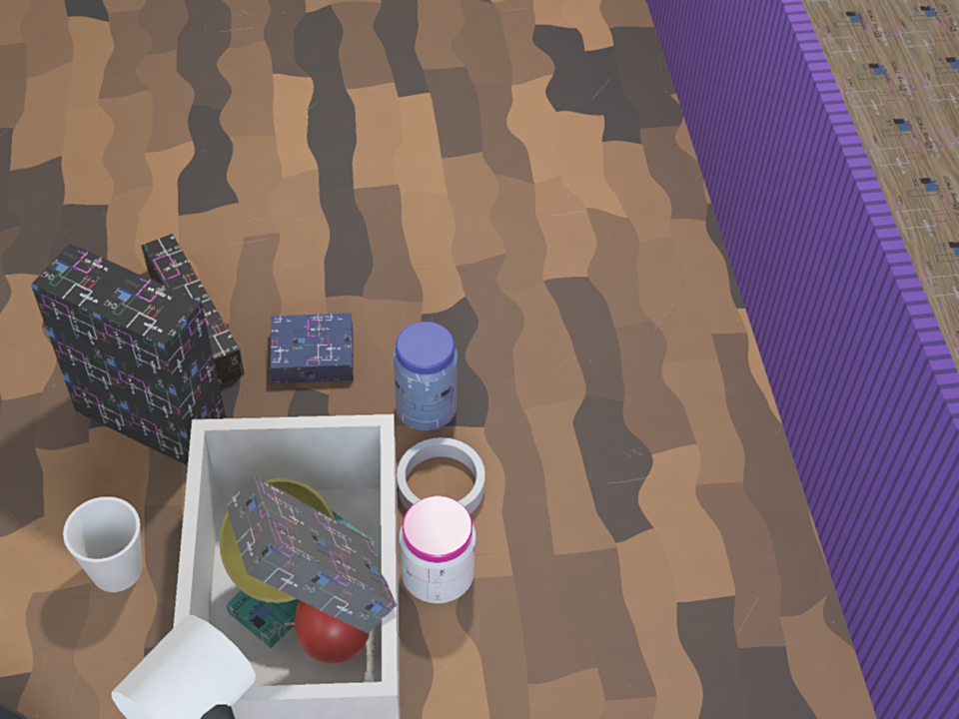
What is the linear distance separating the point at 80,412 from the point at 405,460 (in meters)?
0.37

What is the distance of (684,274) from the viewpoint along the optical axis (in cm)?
171.7

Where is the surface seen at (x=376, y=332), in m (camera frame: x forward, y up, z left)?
(1.655, 0.032, 0.119)

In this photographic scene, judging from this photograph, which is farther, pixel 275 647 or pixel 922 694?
pixel 275 647

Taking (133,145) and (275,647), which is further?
(133,145)

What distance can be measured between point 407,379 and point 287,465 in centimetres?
15.2

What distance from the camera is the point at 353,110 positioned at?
1.88m

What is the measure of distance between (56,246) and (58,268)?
0.32 meters

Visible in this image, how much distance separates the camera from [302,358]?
1592mm

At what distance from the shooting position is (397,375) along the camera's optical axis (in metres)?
1.52

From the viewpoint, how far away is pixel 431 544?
1.38 meters

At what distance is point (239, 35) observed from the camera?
196.1 cm

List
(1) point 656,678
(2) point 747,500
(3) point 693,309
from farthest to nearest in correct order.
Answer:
(3) point 693,309 → (2) point 747,500 → (1) point 656,678

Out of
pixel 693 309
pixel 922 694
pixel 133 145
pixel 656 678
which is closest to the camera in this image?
pixel 922 694

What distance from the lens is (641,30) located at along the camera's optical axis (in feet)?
6.51

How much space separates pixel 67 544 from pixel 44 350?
0.32 meters

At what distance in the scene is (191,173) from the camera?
180.2 centimetres

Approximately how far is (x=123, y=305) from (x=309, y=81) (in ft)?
2.03

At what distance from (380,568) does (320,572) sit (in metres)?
0.10

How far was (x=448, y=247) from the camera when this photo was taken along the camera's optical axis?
1736mm

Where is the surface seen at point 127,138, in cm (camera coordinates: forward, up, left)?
(183.7, 28.3, 45.0)

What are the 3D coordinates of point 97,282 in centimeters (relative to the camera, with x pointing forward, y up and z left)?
(140.8, 7.6, 37.5)
